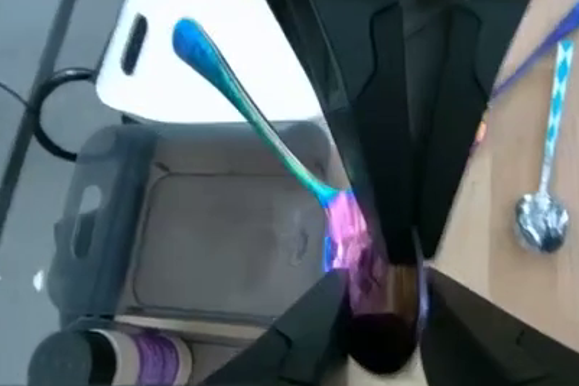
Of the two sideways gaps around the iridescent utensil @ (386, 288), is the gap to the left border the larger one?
Yes.
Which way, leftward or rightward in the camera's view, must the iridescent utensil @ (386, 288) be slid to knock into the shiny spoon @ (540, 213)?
Rightward.
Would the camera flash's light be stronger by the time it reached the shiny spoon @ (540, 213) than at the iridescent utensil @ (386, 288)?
No.
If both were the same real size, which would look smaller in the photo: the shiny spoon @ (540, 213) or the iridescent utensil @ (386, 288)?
The shiny spoon.
